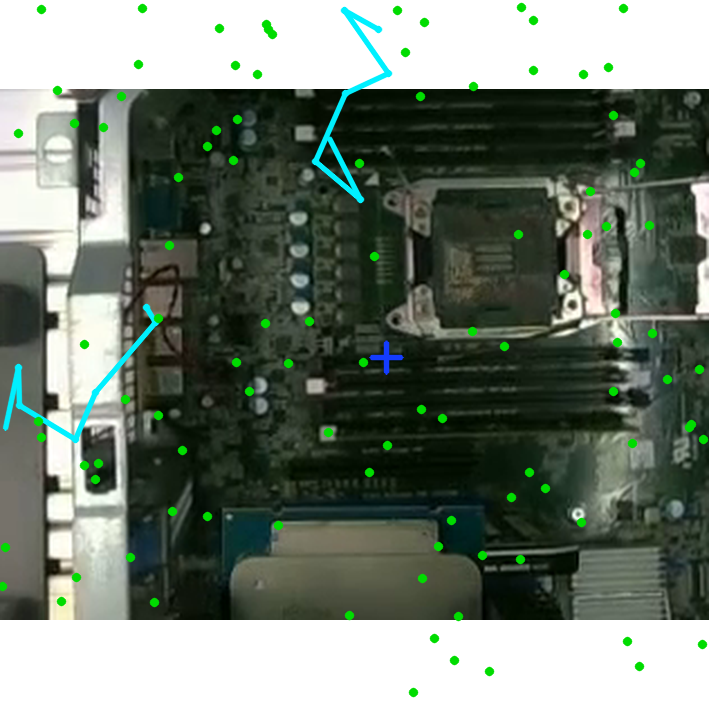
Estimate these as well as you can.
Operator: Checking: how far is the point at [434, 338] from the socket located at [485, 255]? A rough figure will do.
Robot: 5 centimeters.
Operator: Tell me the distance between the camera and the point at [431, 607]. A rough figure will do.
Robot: 15 centimeters.
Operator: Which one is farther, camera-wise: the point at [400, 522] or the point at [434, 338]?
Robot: The point at [434, 338].
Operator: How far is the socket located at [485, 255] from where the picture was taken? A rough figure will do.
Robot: 42 centimeters.
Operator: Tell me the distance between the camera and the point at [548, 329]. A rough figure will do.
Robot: 43 centimeters.
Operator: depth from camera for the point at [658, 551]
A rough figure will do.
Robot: 43 centimeters.
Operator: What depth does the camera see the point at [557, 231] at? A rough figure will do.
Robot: 42 centimeters.
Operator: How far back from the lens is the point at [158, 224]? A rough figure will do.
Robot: 40 centimeters.
